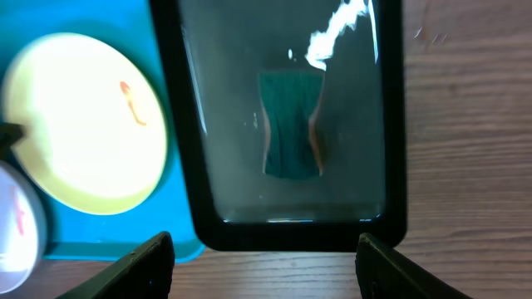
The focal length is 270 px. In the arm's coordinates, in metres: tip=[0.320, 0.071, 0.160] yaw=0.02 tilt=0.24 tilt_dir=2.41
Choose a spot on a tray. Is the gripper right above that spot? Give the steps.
Tray: at (89, 237)
Going straight down, the gripper lands at: (294, 145)
Error right in the image ≈ -0.254 m
Error up in the image ≈ -0.140 m
Image right, in the arm's axes = (cos(yaw), sin(yaw)) = (cos(0.02), sin(0.02)) = (1.000, 0.020)
Image up, in the arm's axes = (-sin(yaw), cos(yaw)) = (-0.020, 1.000)
Move = error right × image right + error up × image up = -0.254 × (1.000, 0.020) + (-0.140) × (-0.020, 1.000) = (-0.251, -0.145) m
New position = tip + move = (0.320, 0.071) + (-0.251, -0.145) = (0.069, -0.074) m
Distance to move = √((-0.251)² + (-0.145)²) = 0.290 m
Lined up (within 0.02 m)? 0.290 ≥ 0.02, so no
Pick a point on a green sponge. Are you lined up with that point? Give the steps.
Green sponge: at (288, 87)
Going straight down, the gripper lands at: (294, 145)
Error right in the image ≈ -0.005 m
Error up in the image ≈ 0.049 m
Image right, in the arm's axes = (cos(yaw), sin(yaw)) = (cos(0.02), sin(0.02)) = (1.000, 0.020)
Image up, in the arm's axes = (-sin(yaw), cos(yaw)) = (-0.020, 1.000)
Move = error right × image right + error up × image up = -0.005 × (1.000, 0.020) + 0.049 × (-0.020, 1.000) = (-0.006, 0.049) m
New position = tip + move = (0.320, 0.071) + (-0.006, 0.049) = (0.314, 0.120) m
Distance to move = √((-0.006)² + 0.049²) = 0.049 m
Lined up (within 0.02 m)? 0.049 ≥ 0.02, so no
